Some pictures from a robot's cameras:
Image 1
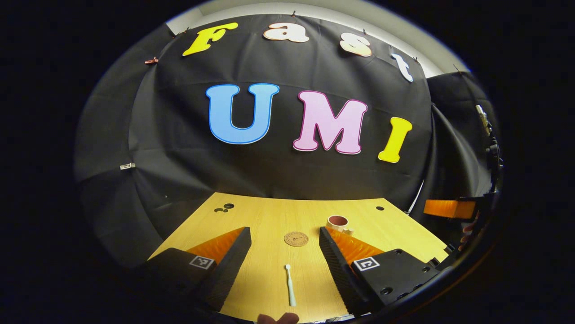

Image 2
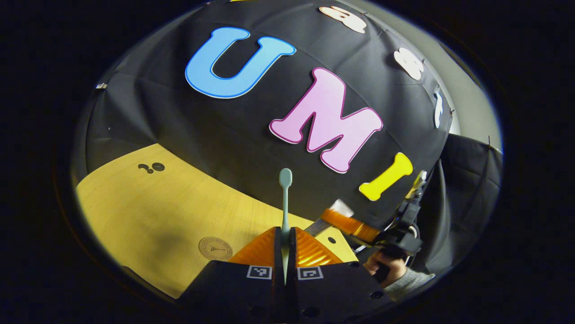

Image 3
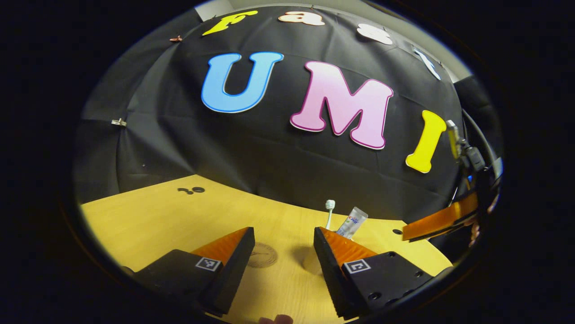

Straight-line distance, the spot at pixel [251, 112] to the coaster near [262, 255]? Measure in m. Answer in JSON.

{"result_m": 0.492}

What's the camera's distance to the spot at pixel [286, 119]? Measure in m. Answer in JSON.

{"result_m": 0.467}

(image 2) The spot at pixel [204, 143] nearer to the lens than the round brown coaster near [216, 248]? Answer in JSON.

{"result": false}

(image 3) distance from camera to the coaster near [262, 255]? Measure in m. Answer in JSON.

{"result_m": 0.260}

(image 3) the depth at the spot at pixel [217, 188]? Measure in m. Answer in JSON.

{"result_m": 0.547}

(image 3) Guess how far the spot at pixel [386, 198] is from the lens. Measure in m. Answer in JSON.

{"result_m": 0.500}

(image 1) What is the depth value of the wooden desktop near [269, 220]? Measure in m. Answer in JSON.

{"result_m": 0.581}

